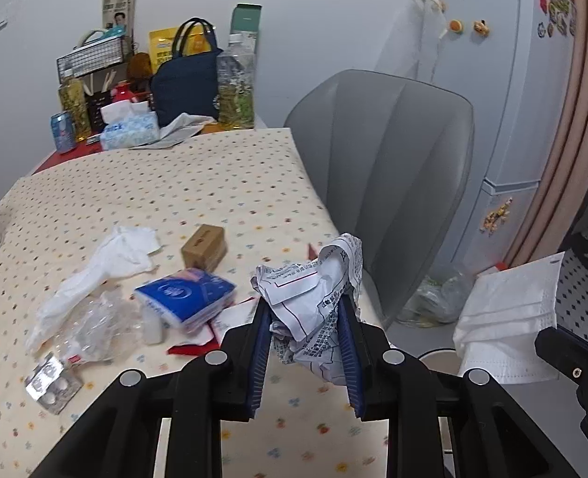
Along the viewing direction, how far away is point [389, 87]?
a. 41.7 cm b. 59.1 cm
b
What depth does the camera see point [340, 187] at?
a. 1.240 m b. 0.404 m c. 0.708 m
c
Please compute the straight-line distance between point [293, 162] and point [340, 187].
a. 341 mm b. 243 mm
b
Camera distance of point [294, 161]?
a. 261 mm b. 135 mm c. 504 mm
c
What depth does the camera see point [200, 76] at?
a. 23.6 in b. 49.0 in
a
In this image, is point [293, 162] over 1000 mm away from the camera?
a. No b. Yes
a
